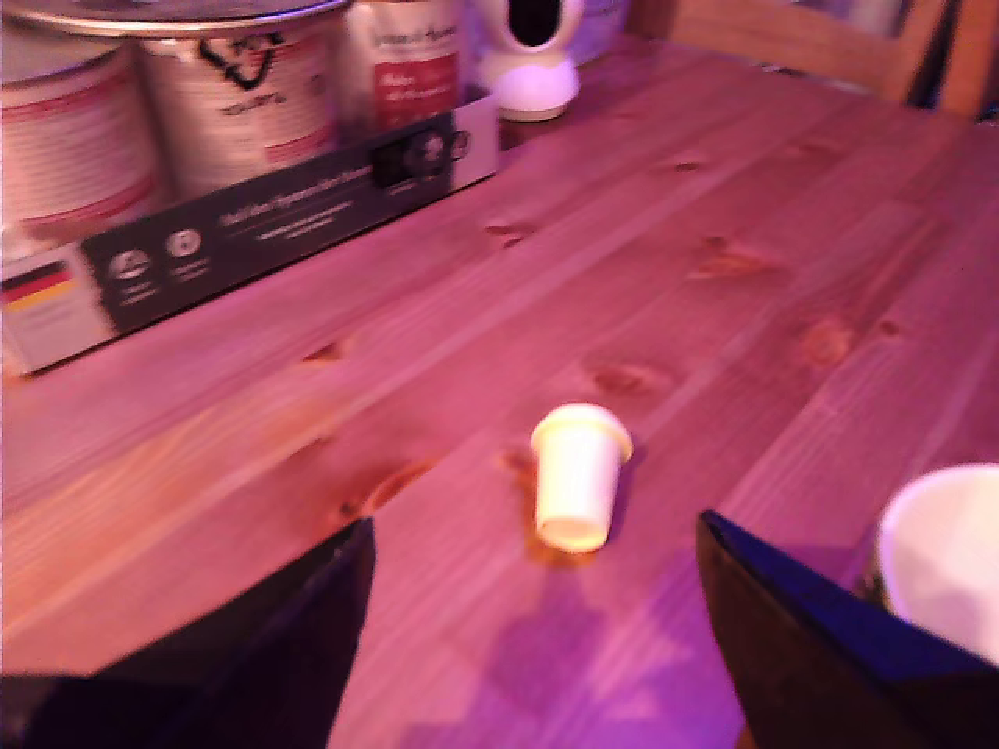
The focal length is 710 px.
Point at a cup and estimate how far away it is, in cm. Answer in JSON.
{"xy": [581, 443], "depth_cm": 25.1}
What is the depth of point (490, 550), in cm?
25.2
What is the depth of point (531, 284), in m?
0.383
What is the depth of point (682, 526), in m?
0.262
